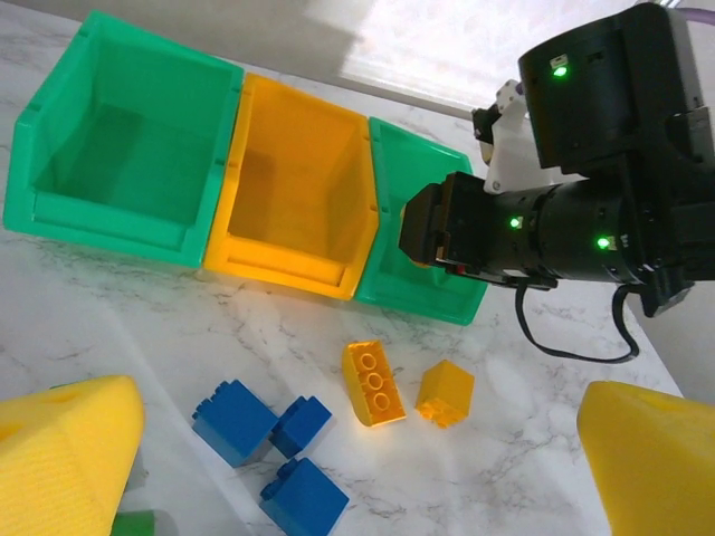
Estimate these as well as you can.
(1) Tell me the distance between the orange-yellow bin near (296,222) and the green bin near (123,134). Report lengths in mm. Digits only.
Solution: 168
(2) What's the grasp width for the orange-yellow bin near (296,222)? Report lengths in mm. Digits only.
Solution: 120
